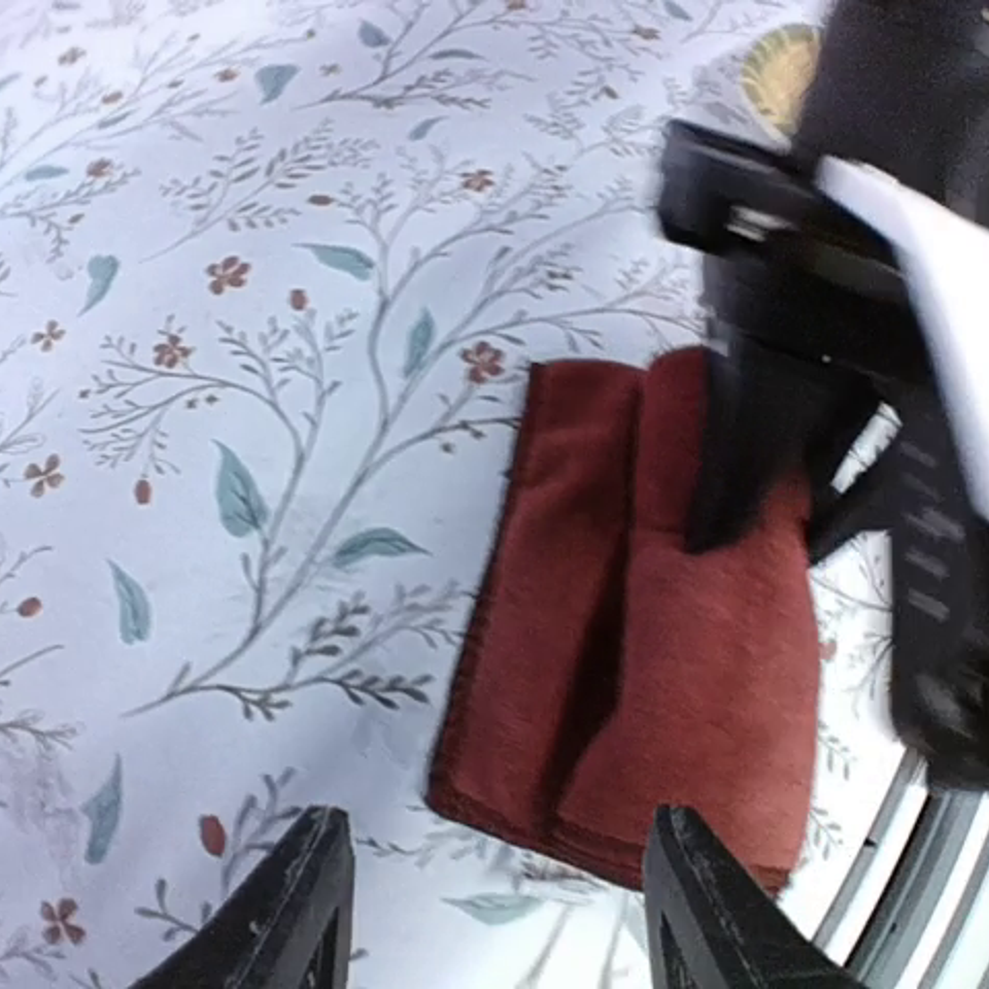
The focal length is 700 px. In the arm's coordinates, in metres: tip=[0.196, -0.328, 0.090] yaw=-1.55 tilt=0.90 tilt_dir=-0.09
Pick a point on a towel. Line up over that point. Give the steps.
Towel: at (635, 674)
Where the gripper would land: (457, 821)
Offset right in the image ≈ 0.037 m
Offset up in the image ≈ 0.034 m
Image right, in the arm's axes = (cos(yaw), sin(yaw)) = (cos(-1.55), sin(-1.55)) = (0.021, -1.000)
Image up, in the arm's axes = (-sin(yaw), cos(yaw)) = (1.000, 0.021)
Move = offset right × image right + offset up × image up = 0.037 × (0.021, -1.000) + 0.034 × (1.000, 0.021) = (0.035, -0.036) m
Target = tip + move = (0.196, -0.328) + (0.035, -0.036) = (0.231, -0.364) m
Length of the move = √(0.035² + (-0.036)²) = 0.050 m
Lined up already (within 0.02 m)? 0.050 ≥ 0.02, so no
